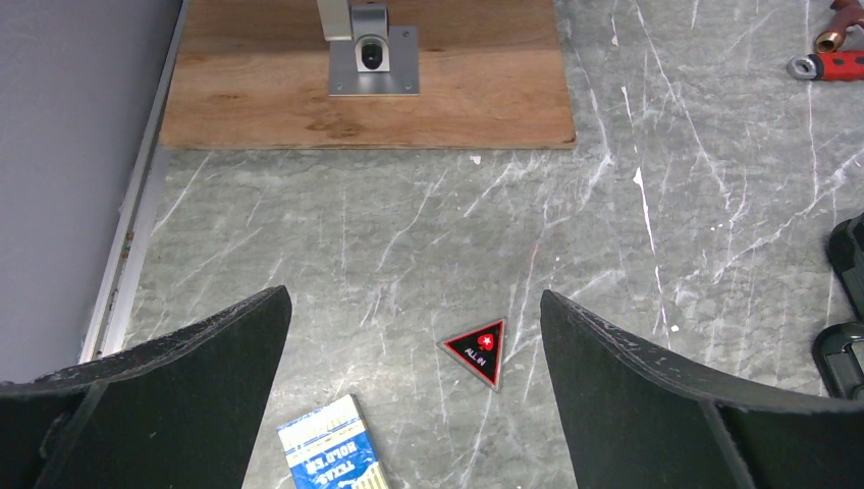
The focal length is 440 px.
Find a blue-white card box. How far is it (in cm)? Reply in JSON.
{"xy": [331, 453], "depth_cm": 35.0}
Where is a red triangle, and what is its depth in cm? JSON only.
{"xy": [477, 349], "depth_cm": 39.7}
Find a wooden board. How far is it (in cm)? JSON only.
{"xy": [367, 122], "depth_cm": 47.1}
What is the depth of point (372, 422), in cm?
37.9
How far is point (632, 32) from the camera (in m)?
0.55
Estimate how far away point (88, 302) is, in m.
0.42
